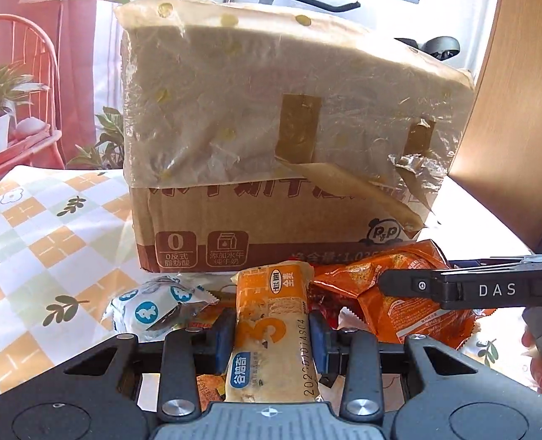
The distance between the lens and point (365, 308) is 8.6 inches.
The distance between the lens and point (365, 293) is 8.7 inches.
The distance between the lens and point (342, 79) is 8.0 inches.
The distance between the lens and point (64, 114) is 25.8 inches.
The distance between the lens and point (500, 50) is 18.2 inches.
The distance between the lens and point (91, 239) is 12.0 inches.
